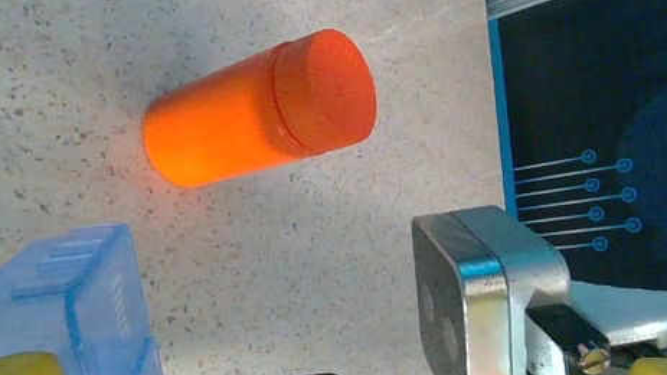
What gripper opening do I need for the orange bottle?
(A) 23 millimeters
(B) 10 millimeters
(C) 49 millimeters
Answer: C
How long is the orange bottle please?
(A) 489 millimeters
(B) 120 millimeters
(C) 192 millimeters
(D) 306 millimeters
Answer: B
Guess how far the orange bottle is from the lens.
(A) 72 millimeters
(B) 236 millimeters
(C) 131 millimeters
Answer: B
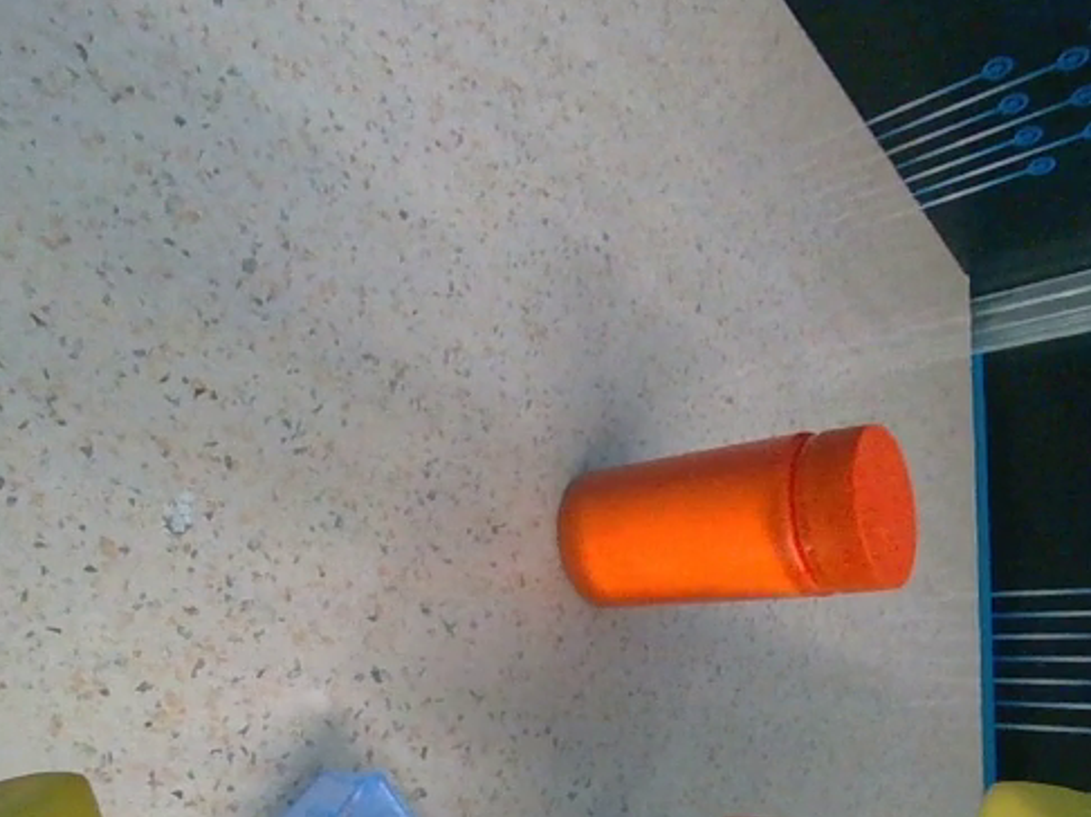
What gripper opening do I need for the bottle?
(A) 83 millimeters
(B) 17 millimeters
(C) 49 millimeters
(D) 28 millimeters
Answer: C
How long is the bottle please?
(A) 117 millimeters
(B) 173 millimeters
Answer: A
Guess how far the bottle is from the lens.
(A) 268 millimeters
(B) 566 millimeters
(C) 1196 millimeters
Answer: A
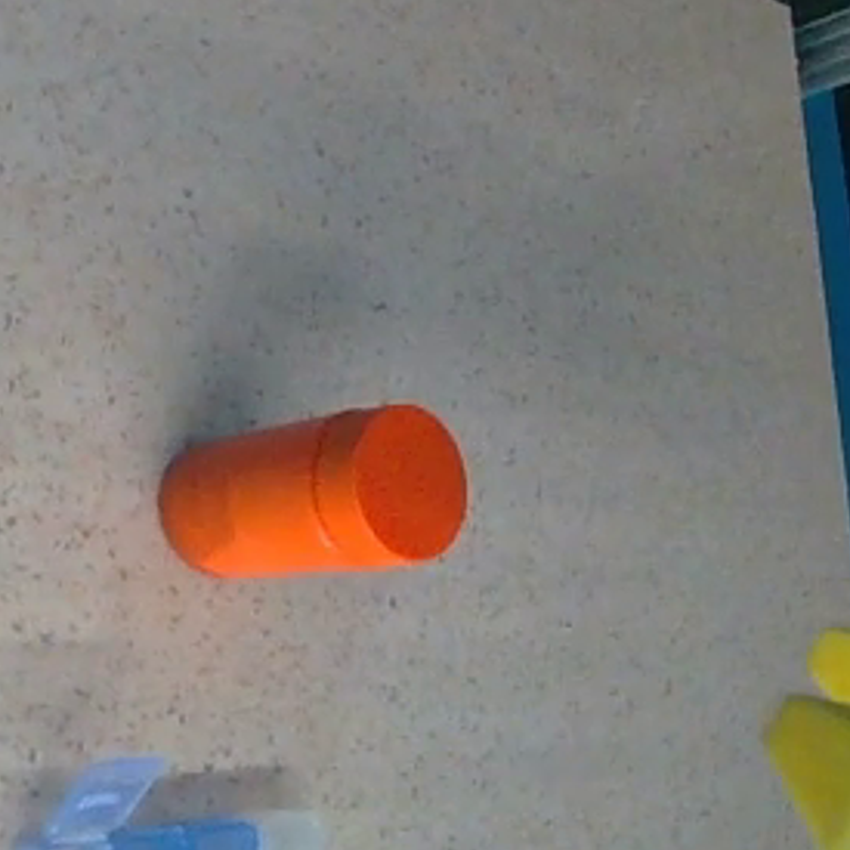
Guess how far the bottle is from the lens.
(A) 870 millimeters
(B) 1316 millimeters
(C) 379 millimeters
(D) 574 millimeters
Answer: C
